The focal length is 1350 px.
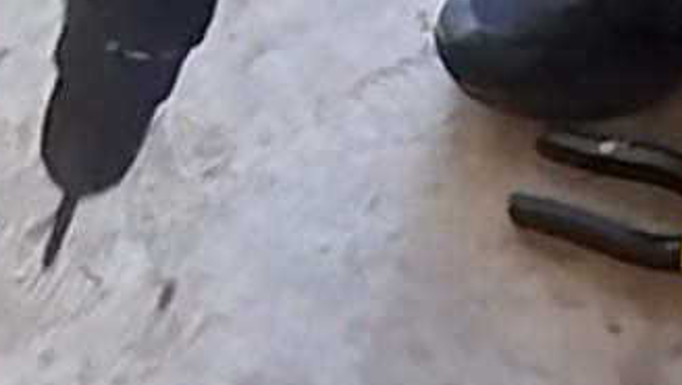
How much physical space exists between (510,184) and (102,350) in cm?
21.4

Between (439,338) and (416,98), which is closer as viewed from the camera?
(439,338)

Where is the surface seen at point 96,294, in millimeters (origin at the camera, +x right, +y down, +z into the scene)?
(-119, 50, 671)

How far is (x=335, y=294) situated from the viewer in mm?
654

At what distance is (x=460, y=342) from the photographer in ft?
2.066

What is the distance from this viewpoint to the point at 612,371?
61.4 cm

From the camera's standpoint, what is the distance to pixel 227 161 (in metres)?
0.701

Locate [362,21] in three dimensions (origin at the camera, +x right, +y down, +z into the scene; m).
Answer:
(0.012, -0.093, 0.739)

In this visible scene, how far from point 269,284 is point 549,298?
0.137 meters

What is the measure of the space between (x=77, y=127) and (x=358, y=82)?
0.239m

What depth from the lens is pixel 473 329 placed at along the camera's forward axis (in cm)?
63.2

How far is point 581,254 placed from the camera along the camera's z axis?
2.114 ft

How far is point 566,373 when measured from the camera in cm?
61.6

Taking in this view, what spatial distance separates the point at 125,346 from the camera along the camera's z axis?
653mm

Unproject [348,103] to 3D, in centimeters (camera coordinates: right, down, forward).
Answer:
(0.4, -4.7, 70.8)

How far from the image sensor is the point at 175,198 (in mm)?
693

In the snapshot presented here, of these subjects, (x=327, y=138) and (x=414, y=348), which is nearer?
(x=414, y=348)

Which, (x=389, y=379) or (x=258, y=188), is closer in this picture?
(x=389, y=379)

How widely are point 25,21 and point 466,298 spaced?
0.301 meters

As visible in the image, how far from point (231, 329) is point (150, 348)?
0.039m

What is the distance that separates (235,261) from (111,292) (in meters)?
0.062
